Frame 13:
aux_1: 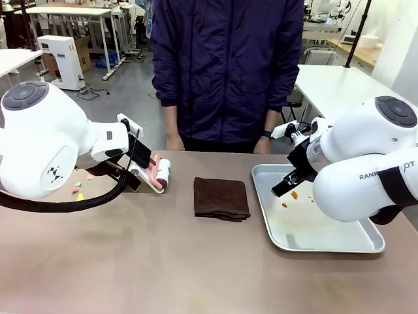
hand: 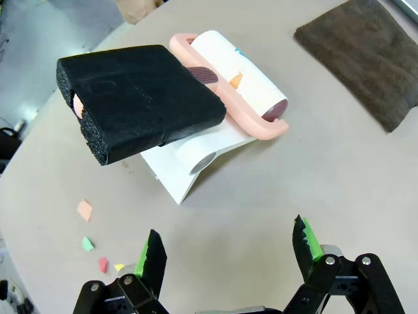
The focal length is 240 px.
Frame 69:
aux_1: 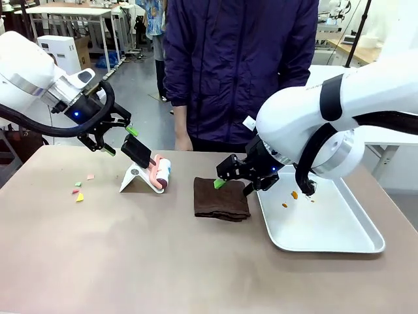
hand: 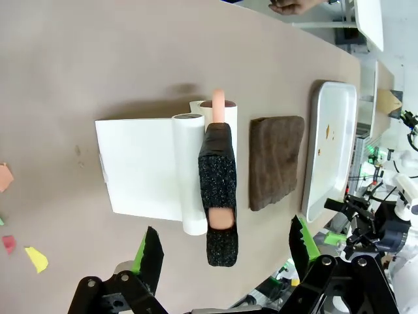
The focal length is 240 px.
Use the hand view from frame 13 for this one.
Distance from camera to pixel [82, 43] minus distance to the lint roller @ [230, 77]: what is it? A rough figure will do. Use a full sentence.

Pixel [82, 43] is more remote from the camera than the lint roller @ [230, 77] by 0.83 metres.

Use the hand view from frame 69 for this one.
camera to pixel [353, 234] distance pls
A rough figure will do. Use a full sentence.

Measured from the camera, pixel [353, 234] is 0.34 metres away.

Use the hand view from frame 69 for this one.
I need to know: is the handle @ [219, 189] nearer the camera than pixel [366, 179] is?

yes

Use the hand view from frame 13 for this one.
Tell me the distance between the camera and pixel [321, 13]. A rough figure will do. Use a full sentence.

As far as I can tell, pixel [321, 13] is 0.25 metres from the camera.

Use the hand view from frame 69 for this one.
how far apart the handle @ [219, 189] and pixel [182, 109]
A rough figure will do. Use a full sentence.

The real-world distance between the handle @ [219, 189] and pixel [182, 109] is approximately 0.17 metres.

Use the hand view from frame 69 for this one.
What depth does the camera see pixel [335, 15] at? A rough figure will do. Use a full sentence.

Along the camera's viewing axis, pixel [335, 15] is 2.25 metres out.

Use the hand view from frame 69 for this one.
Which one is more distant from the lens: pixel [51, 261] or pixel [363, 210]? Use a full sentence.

Looking at pixel [51, 261] and pixel [363, 210], the one further back is pixel [363, 210].

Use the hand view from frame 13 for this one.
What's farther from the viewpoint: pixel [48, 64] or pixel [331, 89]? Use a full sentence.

Of pixel [48, 64] and pixel [331, 89], the one farther from the camera is pixel [48, 64].

